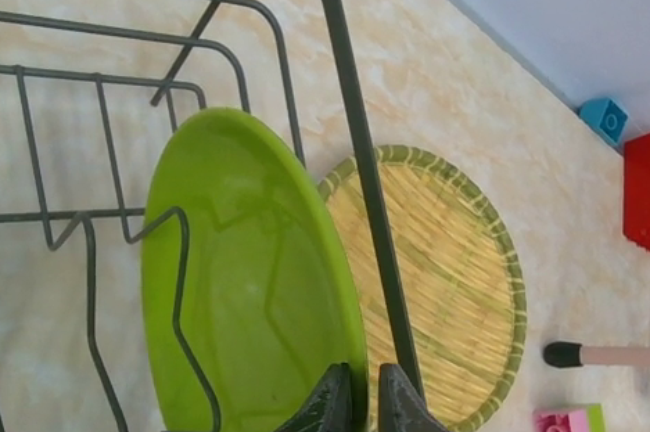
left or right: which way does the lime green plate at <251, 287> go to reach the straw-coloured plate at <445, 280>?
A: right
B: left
A: right
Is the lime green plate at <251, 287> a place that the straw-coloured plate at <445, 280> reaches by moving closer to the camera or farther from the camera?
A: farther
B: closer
B: closer
